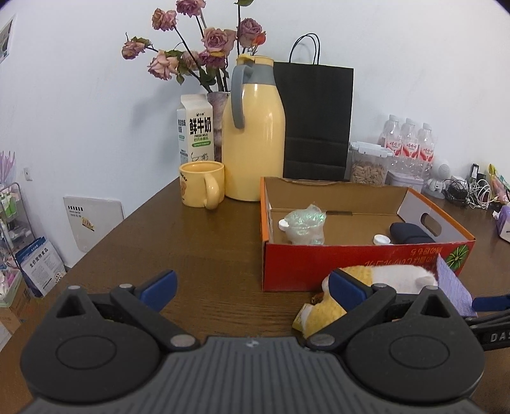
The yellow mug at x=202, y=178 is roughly 9 cm across.
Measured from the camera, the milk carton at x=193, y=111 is 52 cm away.
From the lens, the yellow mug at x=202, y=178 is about 45 cm away.
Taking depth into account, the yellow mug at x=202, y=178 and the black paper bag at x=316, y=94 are 35 cm apart.
